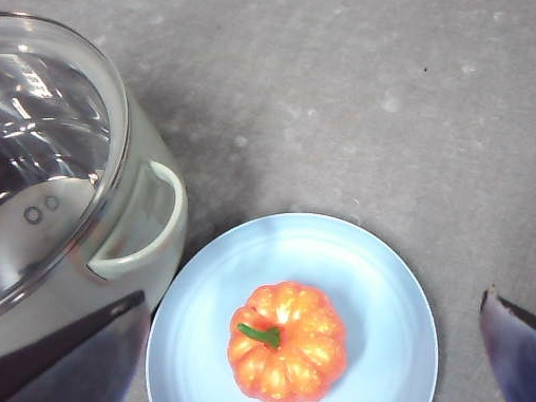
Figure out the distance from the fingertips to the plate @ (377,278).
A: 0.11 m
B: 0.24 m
B

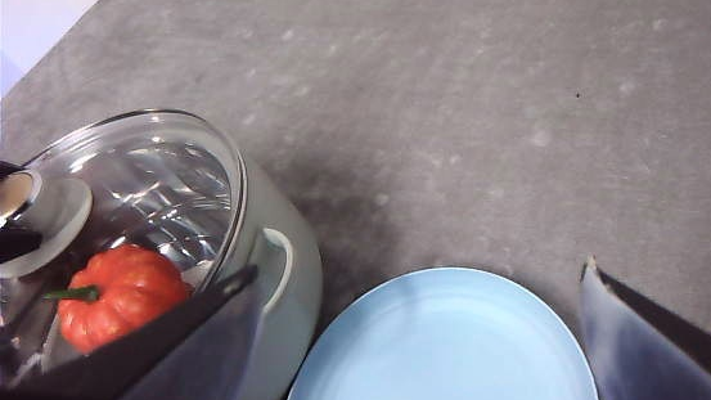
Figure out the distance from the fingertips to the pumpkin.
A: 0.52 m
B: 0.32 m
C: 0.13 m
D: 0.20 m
B

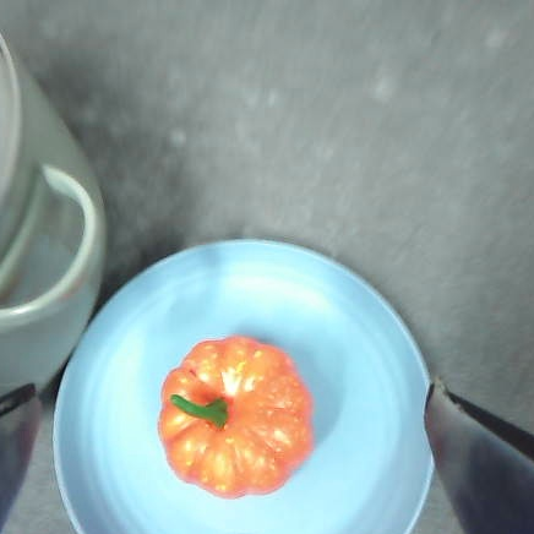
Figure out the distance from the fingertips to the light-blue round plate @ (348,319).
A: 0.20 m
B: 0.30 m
A

